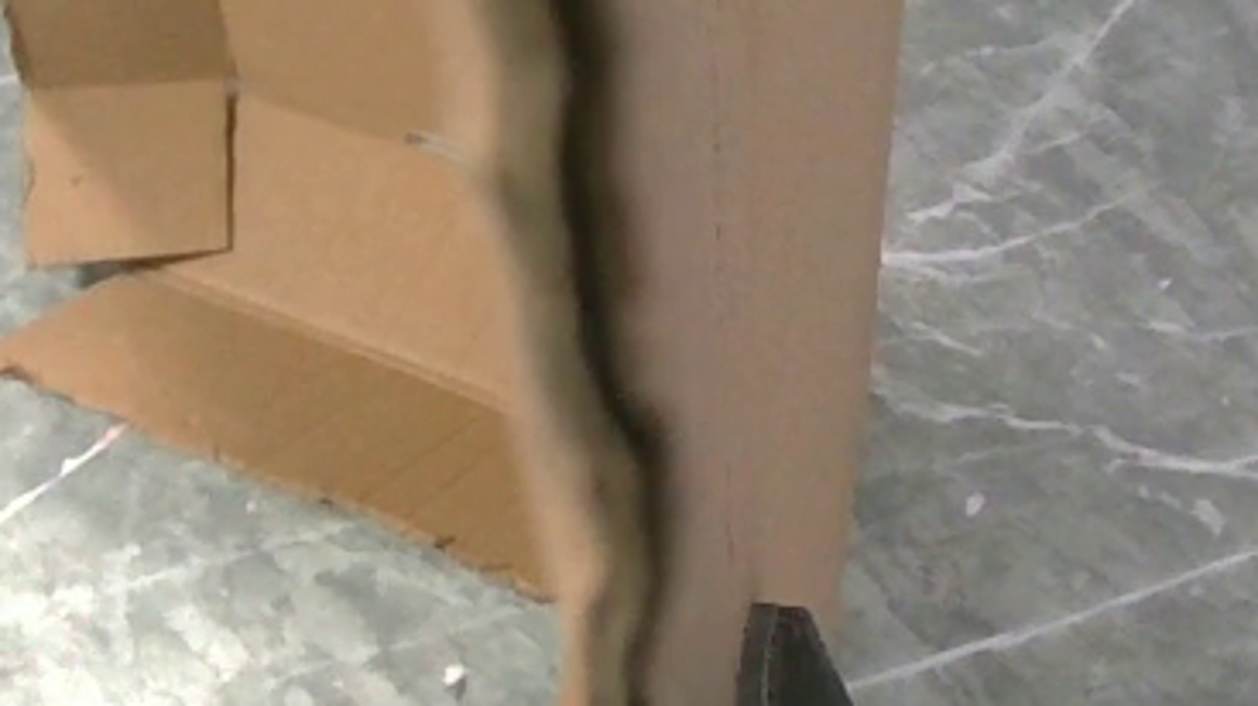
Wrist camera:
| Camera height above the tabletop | 0.335 m |
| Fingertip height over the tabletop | 0.193 m |
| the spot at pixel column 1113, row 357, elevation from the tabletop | 0.000 m |
